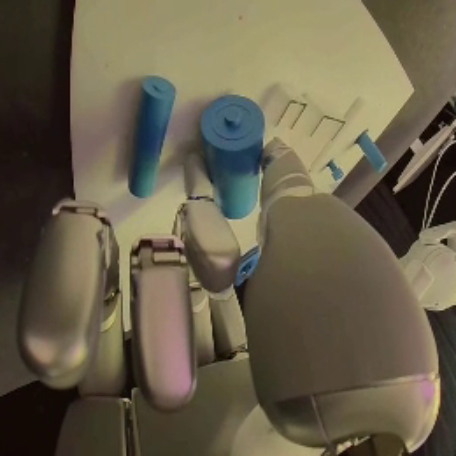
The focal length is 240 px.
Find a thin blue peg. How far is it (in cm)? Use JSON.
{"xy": [149, 132], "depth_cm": 9.1}
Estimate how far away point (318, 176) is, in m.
0.28
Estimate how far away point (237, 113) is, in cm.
11.1
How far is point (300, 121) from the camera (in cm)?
15.3
